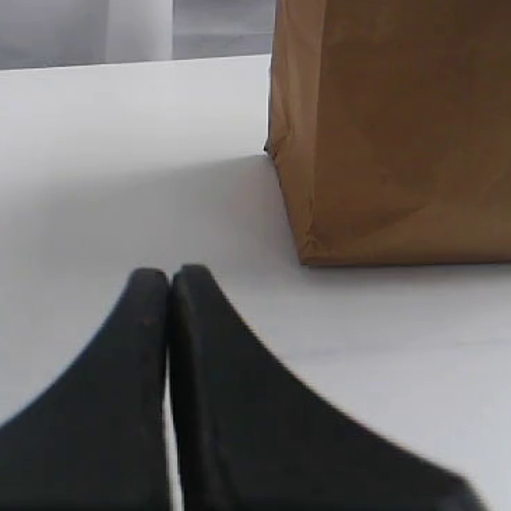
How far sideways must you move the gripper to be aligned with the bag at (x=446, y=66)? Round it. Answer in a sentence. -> The lateral move that lines the hand up with the bag at (x=446, y=66) is 13 centimeters to the right.
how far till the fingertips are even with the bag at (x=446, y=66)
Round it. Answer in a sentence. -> The remaining forward travel before the fingers are even with the bag at (x=446, y=66) is 22 centimeters.
